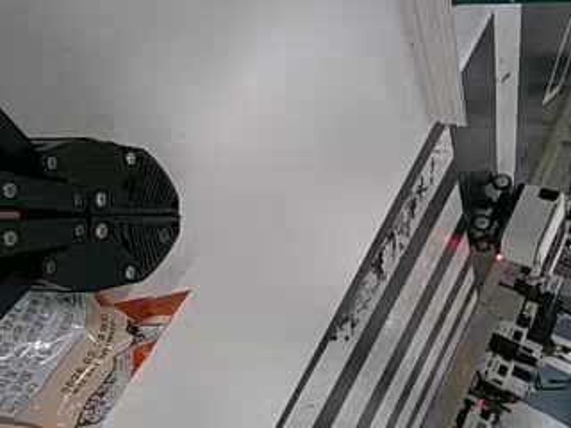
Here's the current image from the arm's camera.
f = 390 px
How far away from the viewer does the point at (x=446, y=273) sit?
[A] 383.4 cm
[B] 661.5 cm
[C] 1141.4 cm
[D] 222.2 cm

[A]

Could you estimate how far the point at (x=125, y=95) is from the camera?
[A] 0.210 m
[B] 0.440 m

[A]

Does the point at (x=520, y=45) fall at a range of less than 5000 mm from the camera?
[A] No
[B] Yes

[B]

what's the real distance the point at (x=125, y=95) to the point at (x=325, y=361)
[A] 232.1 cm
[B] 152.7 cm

[A]

